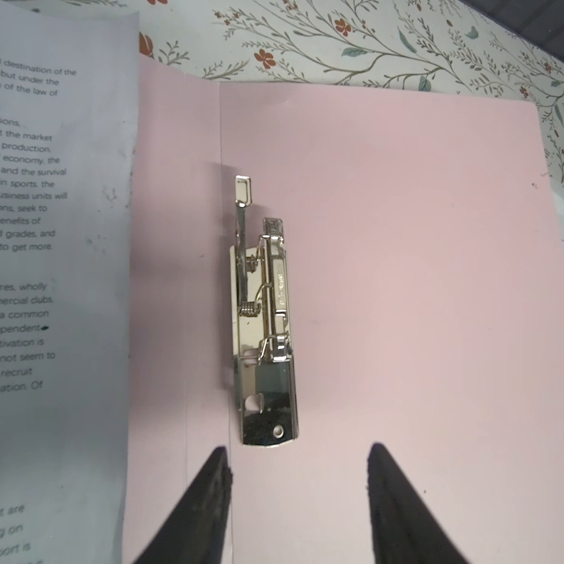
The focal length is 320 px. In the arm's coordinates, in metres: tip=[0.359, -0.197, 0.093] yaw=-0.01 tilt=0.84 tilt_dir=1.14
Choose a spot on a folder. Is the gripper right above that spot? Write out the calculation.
Folder: pixel (408, 293)
Where the gripper would land: (233, 431)
Offset right in the picture ≈ 0.101 m
Offset up in the picture ≈ 0.072 m
Picture right, in the arm's axes = (cos(yaw), sin(yaw)) = (cos(-0.01), sin(-0.01)) = (1.000, -0.010)
Picture up, in the arm's axes = (-sin(yaw), cos(yaw)) = (0.010, 1.000)
Move = offset right * picture right + offset up * picture up = 0.101 * (1.000, -0.010) + 0.072 * (0.010, 1.000) = (0.102, 0.071) m
Target = tip + move = (0.359, -0.197) + (0.102, 0.071) = (0.461, -0.126) m
Length of the move = sqrt(0.102^2 + 0.071^2) = 0.124 m
Lined up (within 0.02 m)? 0.124 >= 0.02, so no
